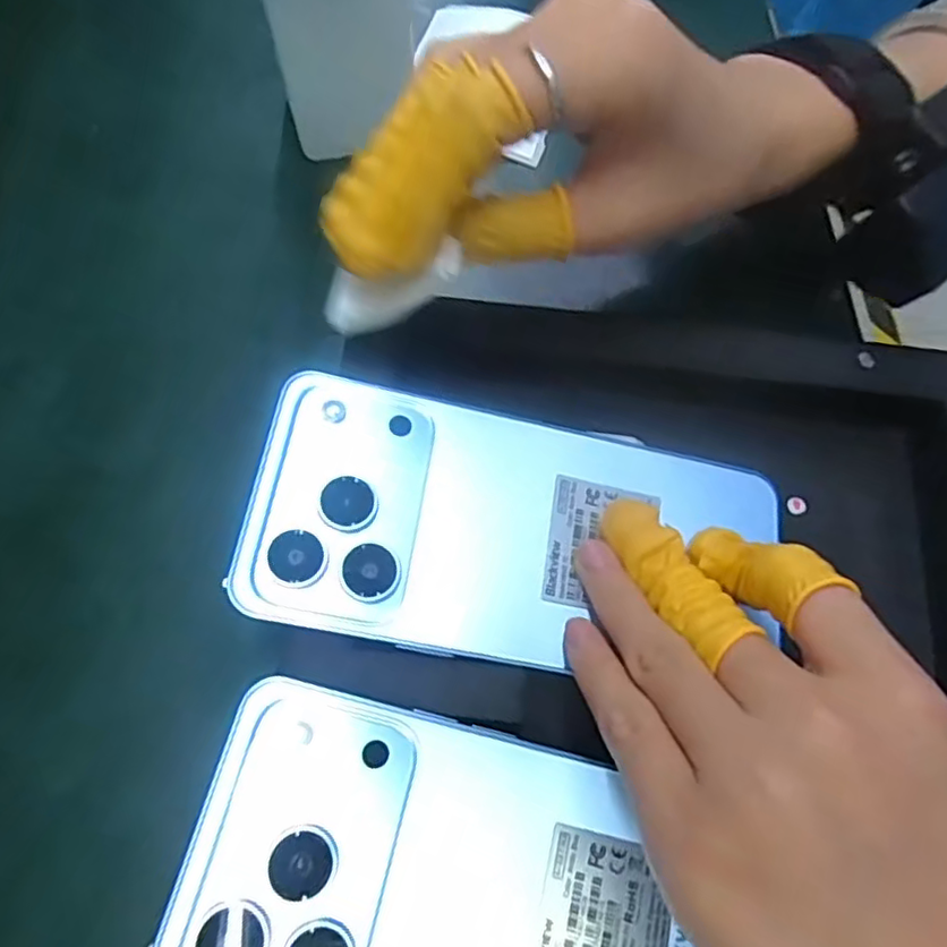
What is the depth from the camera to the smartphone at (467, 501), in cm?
20.5
